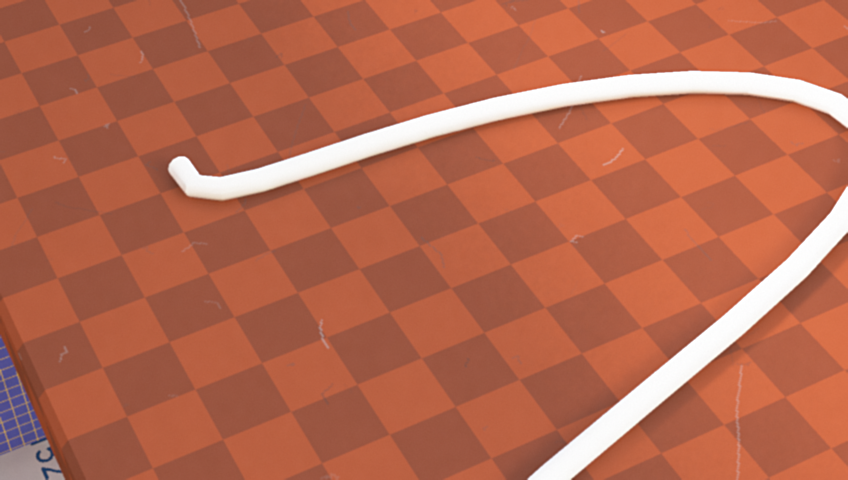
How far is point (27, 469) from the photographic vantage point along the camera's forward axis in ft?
4.14

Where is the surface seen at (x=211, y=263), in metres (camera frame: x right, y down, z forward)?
(-0.054, 0.006, 0.407)

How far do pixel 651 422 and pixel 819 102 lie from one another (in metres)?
0.12

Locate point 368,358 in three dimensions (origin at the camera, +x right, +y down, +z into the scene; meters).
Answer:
(-0.013, 0.028, 0.383)

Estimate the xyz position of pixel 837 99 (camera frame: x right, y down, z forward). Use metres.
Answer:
(0.112, -0.038, 0.437)

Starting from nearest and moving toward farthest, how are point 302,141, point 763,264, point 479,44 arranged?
point 763,264
point 302,141
point 479,44

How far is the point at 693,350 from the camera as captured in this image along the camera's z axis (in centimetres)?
37.4

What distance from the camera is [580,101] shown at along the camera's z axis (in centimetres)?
44.4

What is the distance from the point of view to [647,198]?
41.9 cm

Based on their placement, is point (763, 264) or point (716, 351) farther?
point (763, 264)

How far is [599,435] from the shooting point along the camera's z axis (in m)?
0.36

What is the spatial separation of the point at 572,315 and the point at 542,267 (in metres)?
0.02

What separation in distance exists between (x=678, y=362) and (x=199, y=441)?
11.1cm

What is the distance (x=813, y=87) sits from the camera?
44.0 cm

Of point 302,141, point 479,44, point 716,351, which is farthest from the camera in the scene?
point 479,44

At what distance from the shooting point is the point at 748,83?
1.456 feet

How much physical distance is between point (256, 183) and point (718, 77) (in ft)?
0.43

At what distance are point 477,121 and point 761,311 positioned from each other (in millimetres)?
99

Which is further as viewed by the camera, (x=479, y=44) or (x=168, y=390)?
(x=479, y=44)

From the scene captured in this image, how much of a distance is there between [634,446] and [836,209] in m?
0.09

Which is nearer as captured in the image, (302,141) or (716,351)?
(716,351)

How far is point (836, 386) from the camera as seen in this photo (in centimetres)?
37.2

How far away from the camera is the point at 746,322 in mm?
381
